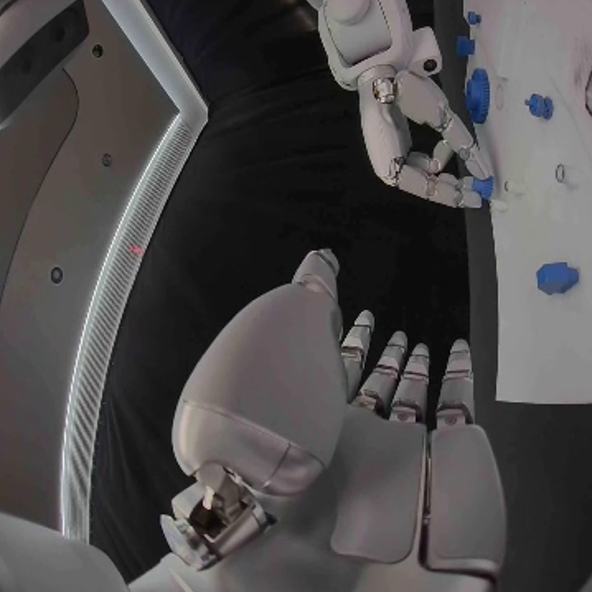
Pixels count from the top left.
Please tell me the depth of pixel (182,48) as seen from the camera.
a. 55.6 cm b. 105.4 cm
b.
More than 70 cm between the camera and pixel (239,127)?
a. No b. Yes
b.
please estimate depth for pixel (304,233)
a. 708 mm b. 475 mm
a.
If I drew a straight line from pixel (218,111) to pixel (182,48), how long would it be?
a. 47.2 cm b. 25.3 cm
a.
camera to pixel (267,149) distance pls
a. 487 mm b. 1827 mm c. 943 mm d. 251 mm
c.
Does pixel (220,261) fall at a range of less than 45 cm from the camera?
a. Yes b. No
b.
